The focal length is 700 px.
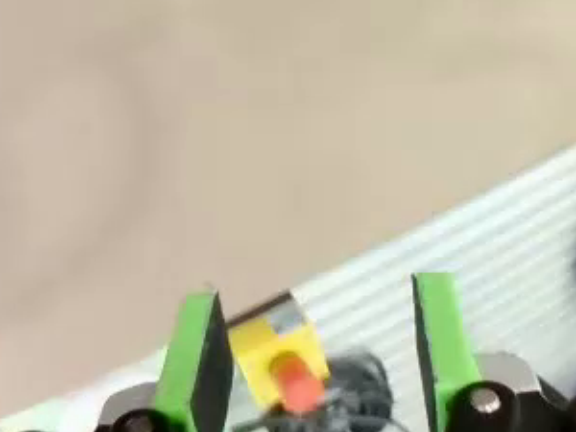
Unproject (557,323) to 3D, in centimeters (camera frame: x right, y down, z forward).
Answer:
(35.7, 15.0, 87.8)

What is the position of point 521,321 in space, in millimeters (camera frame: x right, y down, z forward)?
(290, 137, 838)

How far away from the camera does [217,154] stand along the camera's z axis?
39.5 cm

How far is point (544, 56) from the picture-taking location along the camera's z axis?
1.506ft

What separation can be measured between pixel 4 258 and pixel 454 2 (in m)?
0.308

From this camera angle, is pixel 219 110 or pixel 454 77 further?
pixel 454 77

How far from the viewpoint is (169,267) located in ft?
1.380

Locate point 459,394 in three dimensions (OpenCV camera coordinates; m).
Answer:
(0.027, 0.029, 0.106)

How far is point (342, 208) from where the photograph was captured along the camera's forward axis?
45.2cm

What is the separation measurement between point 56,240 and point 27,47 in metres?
0.113

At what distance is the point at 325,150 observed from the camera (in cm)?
42.3

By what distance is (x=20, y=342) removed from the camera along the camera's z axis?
40.4 centimetres

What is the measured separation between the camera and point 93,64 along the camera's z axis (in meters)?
0.339

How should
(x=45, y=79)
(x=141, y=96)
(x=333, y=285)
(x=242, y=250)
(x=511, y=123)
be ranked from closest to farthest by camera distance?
(x=45, y=79) → (x=141, y=96) → (x=242, y=250) → (x=511, y=123) → (x=333, y=285)

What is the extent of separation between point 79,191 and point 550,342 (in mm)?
723

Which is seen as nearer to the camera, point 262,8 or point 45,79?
point 45,79

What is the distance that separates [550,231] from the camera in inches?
30.56

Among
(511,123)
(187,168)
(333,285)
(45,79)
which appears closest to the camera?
(45,79)

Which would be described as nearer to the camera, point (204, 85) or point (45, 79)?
point (45, 79)

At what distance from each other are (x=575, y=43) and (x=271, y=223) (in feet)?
0.837

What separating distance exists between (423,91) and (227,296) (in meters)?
0.182

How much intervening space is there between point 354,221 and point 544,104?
16.7cm

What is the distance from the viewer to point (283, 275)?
0.460m
